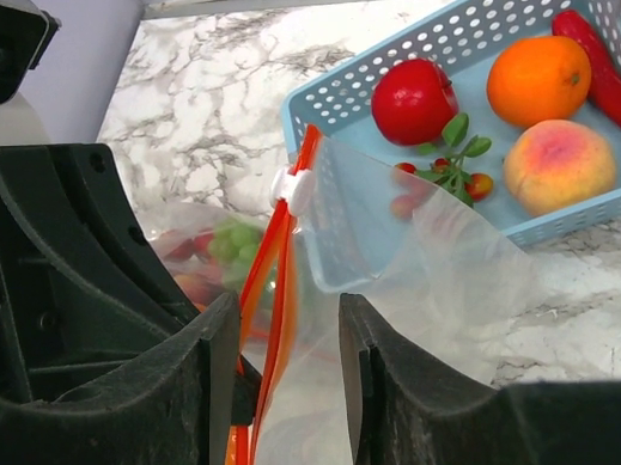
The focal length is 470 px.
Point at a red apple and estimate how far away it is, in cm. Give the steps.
Position in the image: (414, 101)
Opposite edges: (399, 62), (426, 143)
Size in pixels = √((426 - 399)² + (143 - 62)²) = 85 px
Real size ≈ 7.6 cm
Distance from the camera = focal length × real size / size in pixels = 470 × 7.6 / 85 = 42.0 cm
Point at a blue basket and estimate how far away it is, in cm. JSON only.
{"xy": [345, 104], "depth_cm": 48.6}
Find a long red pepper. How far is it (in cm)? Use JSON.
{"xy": [606, 62], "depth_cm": 38.3}
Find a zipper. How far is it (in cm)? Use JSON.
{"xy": [281, 298], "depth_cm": 16.0}
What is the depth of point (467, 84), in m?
0.461
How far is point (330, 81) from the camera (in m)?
0.454
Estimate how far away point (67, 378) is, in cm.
16.4
